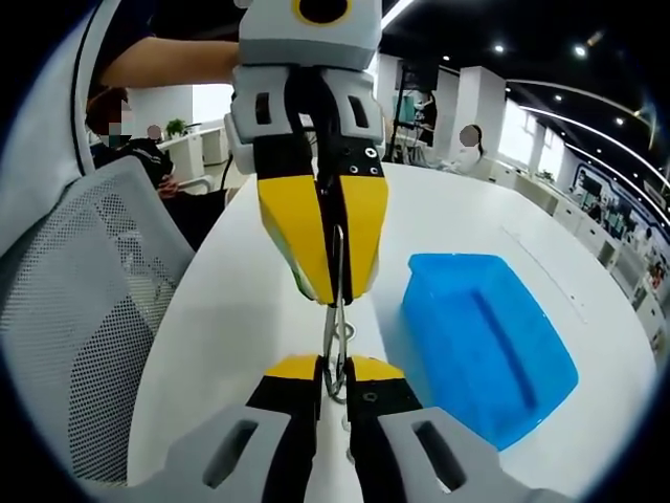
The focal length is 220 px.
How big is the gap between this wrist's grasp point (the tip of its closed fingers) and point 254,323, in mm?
92

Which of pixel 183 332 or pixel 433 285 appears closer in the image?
pixel 183 332

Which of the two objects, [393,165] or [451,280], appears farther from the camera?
[393,165]

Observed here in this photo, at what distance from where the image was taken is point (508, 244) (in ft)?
1.122

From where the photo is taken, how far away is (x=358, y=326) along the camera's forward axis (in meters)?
0.186

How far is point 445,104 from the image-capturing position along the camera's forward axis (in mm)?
3206

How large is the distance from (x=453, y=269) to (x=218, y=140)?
162.07 inches

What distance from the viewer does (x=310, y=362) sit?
96 mm

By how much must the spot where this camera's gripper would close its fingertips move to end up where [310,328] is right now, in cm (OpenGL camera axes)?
(-2.7, 0.1, -5.5)

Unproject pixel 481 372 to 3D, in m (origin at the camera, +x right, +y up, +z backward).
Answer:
(0.124, -0.100, -0.143)

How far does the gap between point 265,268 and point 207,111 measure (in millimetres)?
4776

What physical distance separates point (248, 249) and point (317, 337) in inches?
5.86

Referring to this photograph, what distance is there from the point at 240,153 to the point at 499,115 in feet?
15.907

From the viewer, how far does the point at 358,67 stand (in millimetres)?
98

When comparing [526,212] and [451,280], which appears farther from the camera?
[526,212]

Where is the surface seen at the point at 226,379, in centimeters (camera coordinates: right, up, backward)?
(-8.2, -9.1, -13.1)

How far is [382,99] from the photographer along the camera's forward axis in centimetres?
321.6

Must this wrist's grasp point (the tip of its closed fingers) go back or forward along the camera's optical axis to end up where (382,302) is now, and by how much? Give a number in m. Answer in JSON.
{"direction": "forward", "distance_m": 0.086}

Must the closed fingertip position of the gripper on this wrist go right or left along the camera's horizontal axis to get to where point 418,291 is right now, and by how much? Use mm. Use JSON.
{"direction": "right", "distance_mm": 63}

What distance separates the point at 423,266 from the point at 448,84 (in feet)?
15.971

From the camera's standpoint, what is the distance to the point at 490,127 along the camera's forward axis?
2.858 m

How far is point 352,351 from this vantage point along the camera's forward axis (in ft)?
0.541

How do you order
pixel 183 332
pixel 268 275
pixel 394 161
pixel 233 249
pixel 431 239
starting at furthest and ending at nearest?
pixel 394 161 > pixel 431 239 > pixel 233 249 > pixel 268 275 > pixel 183 332

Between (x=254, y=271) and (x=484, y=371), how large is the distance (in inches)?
9.85

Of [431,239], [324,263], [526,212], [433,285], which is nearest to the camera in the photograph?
[324,263]

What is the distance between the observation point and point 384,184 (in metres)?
0.087

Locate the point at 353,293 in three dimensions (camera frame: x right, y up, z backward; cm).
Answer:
(0.6, -1.4, -8.0)
